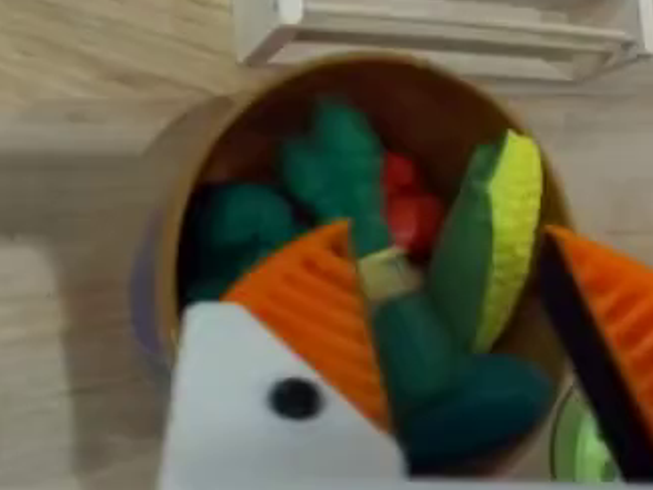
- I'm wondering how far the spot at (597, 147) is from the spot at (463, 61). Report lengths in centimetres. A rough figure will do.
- About 9cm.
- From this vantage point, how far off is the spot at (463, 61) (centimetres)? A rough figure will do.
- About 35cm.
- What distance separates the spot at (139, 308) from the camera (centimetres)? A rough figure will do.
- About 27cm.
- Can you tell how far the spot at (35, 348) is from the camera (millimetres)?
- About 262mm.
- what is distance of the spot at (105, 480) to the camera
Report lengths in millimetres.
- About 270mm.
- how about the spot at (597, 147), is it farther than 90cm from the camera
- No.
